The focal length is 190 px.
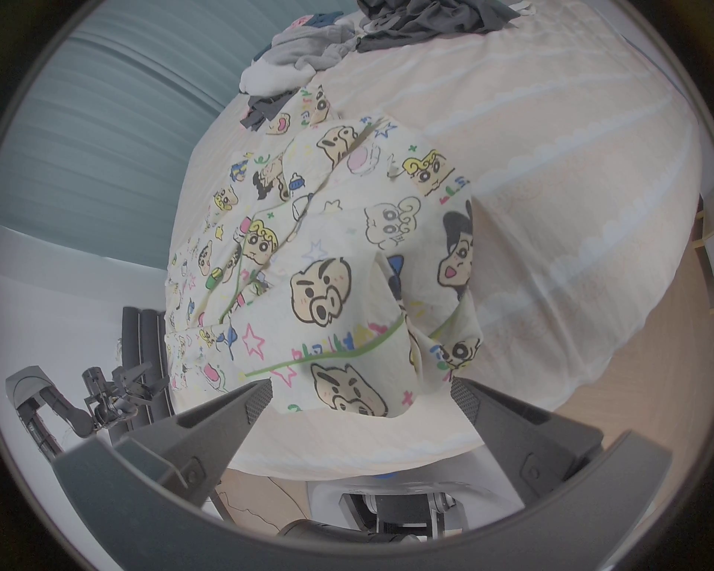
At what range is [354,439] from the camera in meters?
0.127

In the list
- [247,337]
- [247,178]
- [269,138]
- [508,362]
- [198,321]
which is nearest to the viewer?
[508,362]

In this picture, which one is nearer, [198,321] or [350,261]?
[350,261]

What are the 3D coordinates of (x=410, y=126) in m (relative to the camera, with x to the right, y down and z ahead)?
(0.051, -0.150, 0.146)

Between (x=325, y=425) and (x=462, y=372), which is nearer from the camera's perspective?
(x=462, y=372)

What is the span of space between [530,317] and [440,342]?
2.31 inches

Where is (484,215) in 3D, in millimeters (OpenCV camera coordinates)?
(85, -47, 110)

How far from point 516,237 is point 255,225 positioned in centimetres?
22.5

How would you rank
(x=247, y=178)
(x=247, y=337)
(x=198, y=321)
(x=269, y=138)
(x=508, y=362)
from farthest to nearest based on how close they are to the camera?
(x=198, y=321) > (x=247, y=178) > (x=269, y=138) > (x=247, y=337) > (x=508, y=362)

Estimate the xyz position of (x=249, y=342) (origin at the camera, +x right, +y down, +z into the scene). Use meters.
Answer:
(-0.081, 0.043, 0.132)

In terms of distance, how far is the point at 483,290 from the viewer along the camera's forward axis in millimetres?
106

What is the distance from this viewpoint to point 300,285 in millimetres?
110

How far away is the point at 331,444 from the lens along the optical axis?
134 millimetres

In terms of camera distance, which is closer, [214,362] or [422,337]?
[422,337]

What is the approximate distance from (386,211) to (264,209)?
0.139m

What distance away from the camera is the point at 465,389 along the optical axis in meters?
0.077

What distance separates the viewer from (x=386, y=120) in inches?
6.27

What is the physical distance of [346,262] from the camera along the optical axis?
9.6cm

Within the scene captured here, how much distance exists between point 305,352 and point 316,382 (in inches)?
0.81

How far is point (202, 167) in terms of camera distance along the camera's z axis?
49.9 cm

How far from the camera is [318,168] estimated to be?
0.562 feet

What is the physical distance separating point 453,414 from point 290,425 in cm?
14.3

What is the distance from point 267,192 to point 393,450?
275mm
